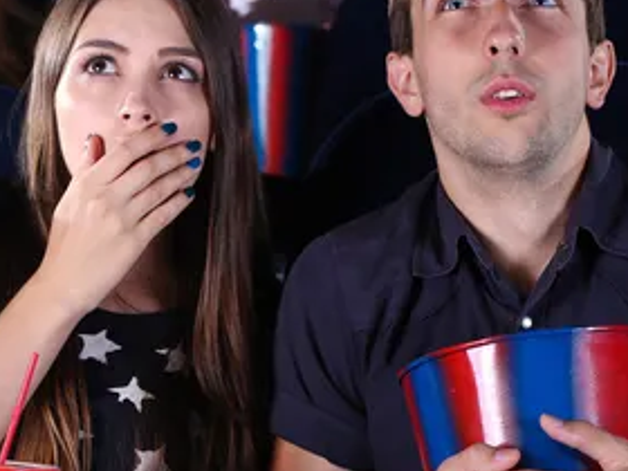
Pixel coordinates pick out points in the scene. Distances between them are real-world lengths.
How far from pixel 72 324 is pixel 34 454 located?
0.29 feet

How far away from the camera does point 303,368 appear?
1.06 meters

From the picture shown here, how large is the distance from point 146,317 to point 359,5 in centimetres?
55

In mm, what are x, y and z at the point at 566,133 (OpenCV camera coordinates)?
(152, -62, 1021)

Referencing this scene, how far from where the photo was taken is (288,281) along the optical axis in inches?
42.9

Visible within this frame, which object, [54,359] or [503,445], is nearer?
[503,445]

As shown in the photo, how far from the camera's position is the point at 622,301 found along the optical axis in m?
1.03

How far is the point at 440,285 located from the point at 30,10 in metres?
0.89

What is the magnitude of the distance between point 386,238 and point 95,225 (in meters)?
0.20

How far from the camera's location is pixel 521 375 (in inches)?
31.5

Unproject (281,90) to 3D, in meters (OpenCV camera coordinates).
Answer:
(-0.03, -0.13, 1.51)

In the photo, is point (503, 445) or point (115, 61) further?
point (115, 61)

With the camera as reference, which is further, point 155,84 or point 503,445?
point 155,84

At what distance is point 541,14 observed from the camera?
1.05 m

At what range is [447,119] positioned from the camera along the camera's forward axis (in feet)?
3.37

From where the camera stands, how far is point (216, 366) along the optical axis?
1083mm

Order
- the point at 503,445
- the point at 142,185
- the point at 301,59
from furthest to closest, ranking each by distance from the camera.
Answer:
the point at 301,59 > the point at 142,185 > the point at 503,445

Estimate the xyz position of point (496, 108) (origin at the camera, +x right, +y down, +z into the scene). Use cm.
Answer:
(11, -8, 101)

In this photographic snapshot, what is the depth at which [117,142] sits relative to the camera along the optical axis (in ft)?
3.44

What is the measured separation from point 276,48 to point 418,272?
490 millimetres

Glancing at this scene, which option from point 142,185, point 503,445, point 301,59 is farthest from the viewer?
point 301,59

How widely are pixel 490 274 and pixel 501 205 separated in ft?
0.15

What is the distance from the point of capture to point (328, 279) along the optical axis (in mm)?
1072
